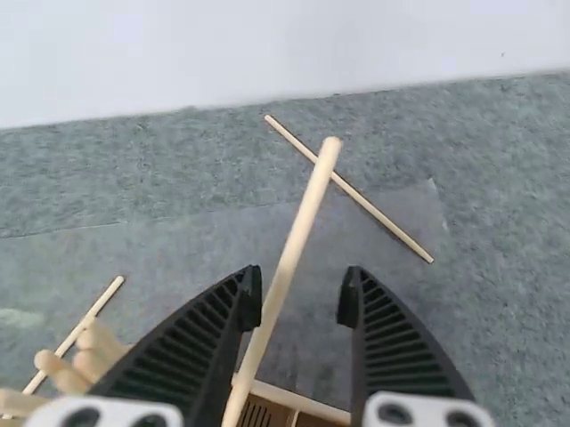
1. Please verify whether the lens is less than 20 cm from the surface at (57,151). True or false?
false
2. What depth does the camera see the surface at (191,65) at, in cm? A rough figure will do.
It's about 35 cm away.
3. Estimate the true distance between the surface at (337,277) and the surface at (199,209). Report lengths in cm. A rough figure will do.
13 cm
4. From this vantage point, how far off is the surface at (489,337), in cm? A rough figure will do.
It's roughly 30 cm from the lens.
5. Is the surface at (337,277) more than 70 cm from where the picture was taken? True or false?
false
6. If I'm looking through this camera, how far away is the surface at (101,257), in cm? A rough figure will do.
It's roughly 33 cm from the lens.
